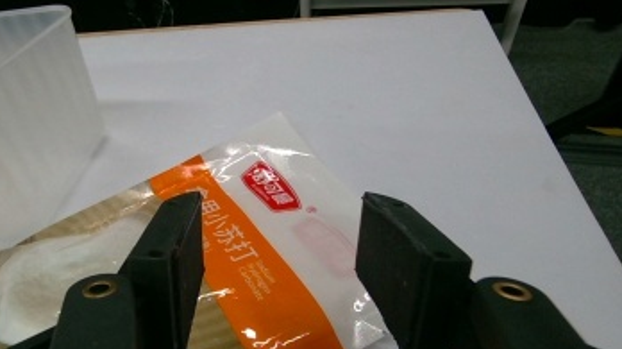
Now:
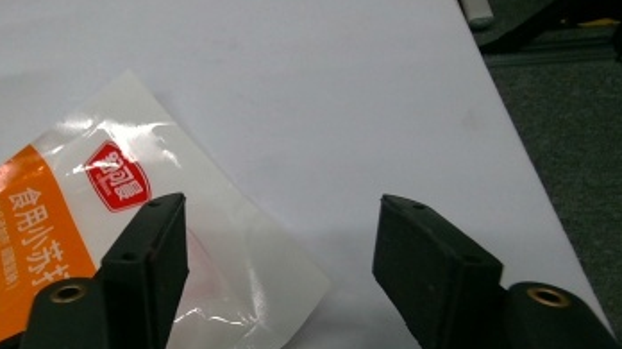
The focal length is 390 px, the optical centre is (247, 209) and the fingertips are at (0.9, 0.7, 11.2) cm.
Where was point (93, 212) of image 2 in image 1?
[258, 209]
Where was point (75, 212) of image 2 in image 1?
[244, 207]
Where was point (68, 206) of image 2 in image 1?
[236, 203]
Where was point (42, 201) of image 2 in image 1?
[211, 197]
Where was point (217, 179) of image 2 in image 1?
[350, 201]
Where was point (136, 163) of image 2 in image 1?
[285, 180]
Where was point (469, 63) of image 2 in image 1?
[543, 145]
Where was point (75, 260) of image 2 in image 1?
[255, 239]
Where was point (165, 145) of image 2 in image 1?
[307, 170]
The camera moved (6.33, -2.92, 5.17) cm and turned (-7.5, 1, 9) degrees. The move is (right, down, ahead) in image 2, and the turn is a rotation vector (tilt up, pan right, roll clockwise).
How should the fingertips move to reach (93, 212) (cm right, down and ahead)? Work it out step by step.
Same point in image 1: (258, 209)
Lens distortion: small
Corrected for the turn = (258, 209) rotated by (7.5, -1, -9) degrees = (247, 157)
Parallax in x = 247 − 93 = 154 px
Pixels from centre = 247 − 247 = 0 px
Depth = (focal length × move right − pixels from centre × move ahead) / parallax = (390 × 6.33 − 0 × 5.17) / 154 = (2468.7 − 0) / 154 = 2468.7 / 154 = 16.0 cm
Right of the camera = (x − centre x) × depth / focal length = (93 − 247) × 16.0 / 390 = -6.3 cm
Down from the camera = (y − centre y) × depth / focal length = (212 − 209) × 16.0 / 390 = 0.1 cm
From the fingertips = (right, down, depth) − fingertips = (-6.3, 0.1, 16.0) − (0.9, 0.7, 11.2) = (-7.2, -0.6, 4.8) cm
Between the fingers? no
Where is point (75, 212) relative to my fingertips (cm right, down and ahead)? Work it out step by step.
Same point in image 1: (244, 207)
Lens distortion: small
Corrected for the turn = (244, 207) rotated by (7.5, -1, -9) degrees = (233, 157)
Parallax in x = 233 − 75 = 158 px
Pixels from centre = 233 − 247 = -14 px
Depth = (focal length × move right − pixels from centre × move ahead) / parallax = (390 × 6.33 − (-14) × 5.17) / 158 = (2468.7 − (-72.38)) / 158 = 2541.08 / 158 = 16.1 cm
Right of the camera = (x − centre x) × depth / focal length = (75 − 247) × 16.1 / 390 = -7.1 cm
Down from the camera = (y − centre y) × depth / focal length = (212 − 209) × 16.1 / 390 = 0.1 cm
From the fingertips = (right, down, depth) − fingertips = (-7.1, 0.1, 16.1) − (0.9, 0.7, 11.2) = (-8.0, -0.6, 4.9) cm
Between the fingers? no
